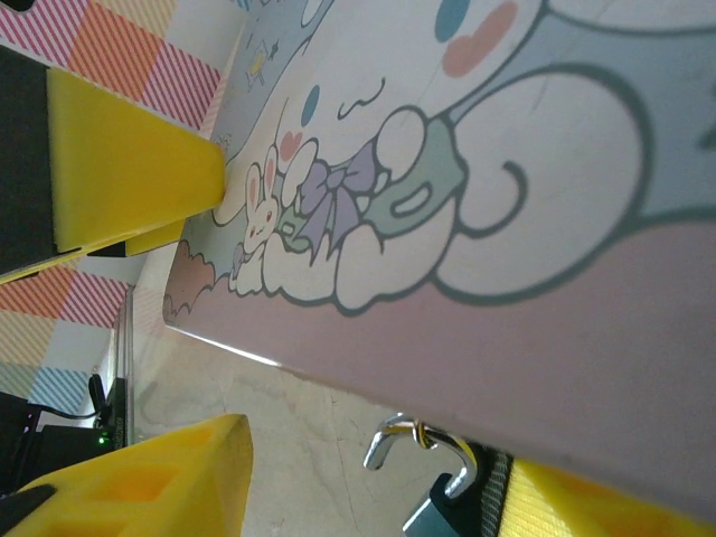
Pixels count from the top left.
Input: Tell me whether the pale blue cartoon tin at (537, 224) is left or right of the end effector.
Output: right
Input: Can you tell me the distance from the gripper's fingers to the padlock at (448, 507)?
Output: approximately 2.4 cm
Input: Range to the pale blue cartoon tin at (537, 224)?
Output: approximately 3.4 cm
